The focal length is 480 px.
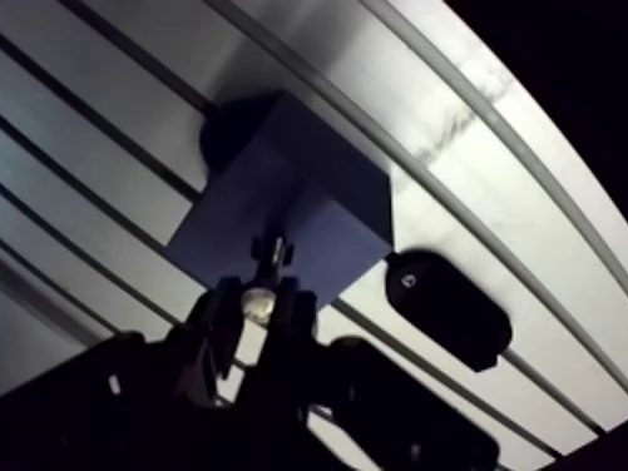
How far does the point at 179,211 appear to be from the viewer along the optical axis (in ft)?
0.94

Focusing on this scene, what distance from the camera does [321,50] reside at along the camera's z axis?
8.90 inches

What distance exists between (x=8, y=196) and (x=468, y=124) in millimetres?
312

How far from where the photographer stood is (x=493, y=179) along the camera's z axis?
0.826ft

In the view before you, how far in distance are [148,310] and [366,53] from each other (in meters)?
0.23

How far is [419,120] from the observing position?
0.24m

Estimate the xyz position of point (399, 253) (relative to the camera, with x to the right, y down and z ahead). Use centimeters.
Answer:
(5.1, 1.1, 28.5)

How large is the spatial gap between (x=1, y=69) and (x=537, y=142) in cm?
32.4

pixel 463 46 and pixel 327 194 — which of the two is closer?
pixel 327 194

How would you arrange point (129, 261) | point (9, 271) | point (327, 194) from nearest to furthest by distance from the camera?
point (327, 194), point (129, 261), point (9, 271)

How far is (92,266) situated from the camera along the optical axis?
0.32m

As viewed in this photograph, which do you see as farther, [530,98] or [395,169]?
[395,169]

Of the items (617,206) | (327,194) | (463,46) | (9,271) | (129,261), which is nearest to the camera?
(327,194)

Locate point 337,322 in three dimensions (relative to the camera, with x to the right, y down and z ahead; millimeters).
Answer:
(16, 58, 319)

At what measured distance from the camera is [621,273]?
0.28 meters

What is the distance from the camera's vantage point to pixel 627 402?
0.34 m

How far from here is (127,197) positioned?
0.28 meters

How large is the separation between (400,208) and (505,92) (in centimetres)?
8.8

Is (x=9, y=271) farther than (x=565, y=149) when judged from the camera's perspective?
Yes

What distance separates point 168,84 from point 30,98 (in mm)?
98

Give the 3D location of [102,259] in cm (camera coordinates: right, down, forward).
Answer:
(-15.0, 1.6, 31.6)

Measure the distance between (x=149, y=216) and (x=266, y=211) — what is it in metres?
0.13

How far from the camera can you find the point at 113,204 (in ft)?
0.95
